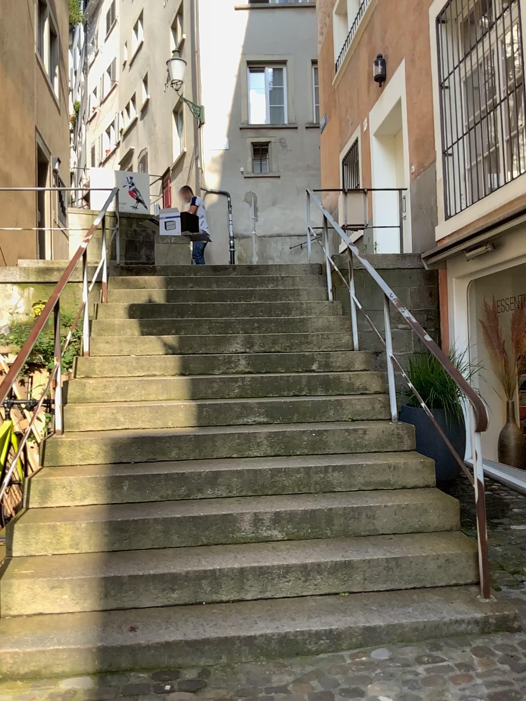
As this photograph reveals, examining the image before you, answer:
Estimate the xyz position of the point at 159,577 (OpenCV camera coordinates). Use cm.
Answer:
(-50, 110, 279)

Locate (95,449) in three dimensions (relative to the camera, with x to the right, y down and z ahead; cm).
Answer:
(-104, 62, 359)

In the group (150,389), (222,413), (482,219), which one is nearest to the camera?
(222,413)

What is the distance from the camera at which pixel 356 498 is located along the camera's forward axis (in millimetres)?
3318

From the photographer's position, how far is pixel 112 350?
15.7 ft

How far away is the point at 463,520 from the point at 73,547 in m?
2.12

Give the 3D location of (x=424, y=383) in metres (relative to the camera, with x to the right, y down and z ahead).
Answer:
(1.30, 0.28, 4.73)

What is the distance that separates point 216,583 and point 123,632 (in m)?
0.48

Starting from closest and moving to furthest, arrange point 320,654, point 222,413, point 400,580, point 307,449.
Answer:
point 320,654 < point 400,580 < point 307,449 < point 222,413

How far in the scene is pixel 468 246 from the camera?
495 centimetres

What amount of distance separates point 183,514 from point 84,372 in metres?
1.75

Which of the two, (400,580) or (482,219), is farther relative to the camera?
(482,219)

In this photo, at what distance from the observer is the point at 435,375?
4.74 m

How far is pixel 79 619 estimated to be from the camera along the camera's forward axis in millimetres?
2566

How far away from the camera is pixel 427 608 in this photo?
104 inches

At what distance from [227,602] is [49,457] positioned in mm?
1544

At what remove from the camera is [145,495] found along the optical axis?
3.30 m

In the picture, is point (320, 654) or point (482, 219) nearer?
point (320, 654)

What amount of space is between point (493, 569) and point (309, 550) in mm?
940

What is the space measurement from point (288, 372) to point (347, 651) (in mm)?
2413

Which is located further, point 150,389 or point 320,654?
point 150,389

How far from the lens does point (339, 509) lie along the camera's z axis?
3232mm

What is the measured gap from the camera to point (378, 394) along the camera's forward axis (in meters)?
4.45
